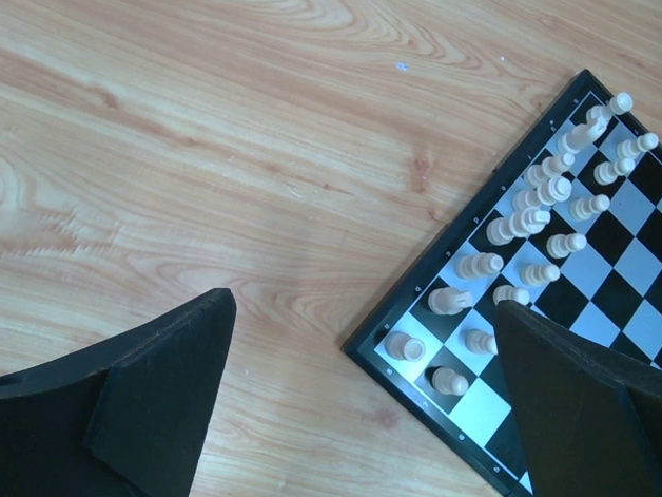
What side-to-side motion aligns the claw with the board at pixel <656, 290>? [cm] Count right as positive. +21.2
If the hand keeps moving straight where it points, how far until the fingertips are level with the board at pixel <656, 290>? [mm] 110
